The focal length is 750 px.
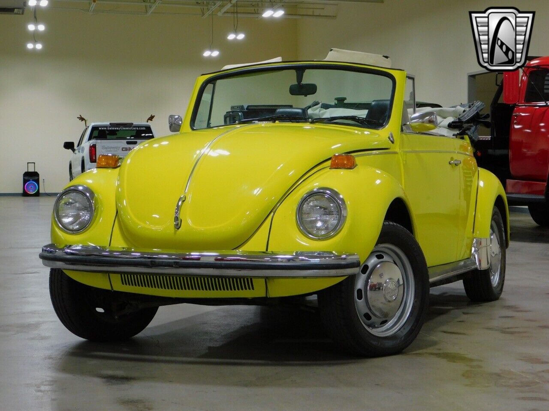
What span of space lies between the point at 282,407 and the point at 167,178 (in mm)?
1293

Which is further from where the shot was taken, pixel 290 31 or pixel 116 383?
pixel 290 31

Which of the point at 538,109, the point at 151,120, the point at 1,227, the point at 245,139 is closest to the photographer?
the point at 245,139

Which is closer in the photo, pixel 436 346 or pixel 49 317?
pixel 436 346

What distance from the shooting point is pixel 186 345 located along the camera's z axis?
12.9 ft

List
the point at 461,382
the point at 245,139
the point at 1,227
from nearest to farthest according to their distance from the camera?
the point at 461,382 → the point at 245,139 → the point at 1,227

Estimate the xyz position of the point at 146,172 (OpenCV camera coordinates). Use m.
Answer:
(-0.63, -0.16, 3.68)

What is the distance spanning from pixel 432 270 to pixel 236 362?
138cm

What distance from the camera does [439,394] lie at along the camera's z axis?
9.82 feet

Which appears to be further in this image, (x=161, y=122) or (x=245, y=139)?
(x=161, y=122)

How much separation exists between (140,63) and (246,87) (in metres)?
20.0

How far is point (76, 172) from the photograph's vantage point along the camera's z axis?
18.2 m

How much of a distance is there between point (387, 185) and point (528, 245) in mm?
5660

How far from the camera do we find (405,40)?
18.4 m

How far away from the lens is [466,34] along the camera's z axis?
51.6 feet

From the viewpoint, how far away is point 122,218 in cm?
356

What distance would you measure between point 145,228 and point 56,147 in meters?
20.8

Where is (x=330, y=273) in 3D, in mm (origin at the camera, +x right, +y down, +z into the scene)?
(237, 288, 3178)

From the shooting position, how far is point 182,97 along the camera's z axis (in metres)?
24.5

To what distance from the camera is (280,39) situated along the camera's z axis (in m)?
25.8

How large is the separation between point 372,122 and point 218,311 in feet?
5.27

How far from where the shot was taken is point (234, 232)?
11.0 feet

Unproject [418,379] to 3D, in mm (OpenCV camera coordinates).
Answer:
(614, 746, 3207)
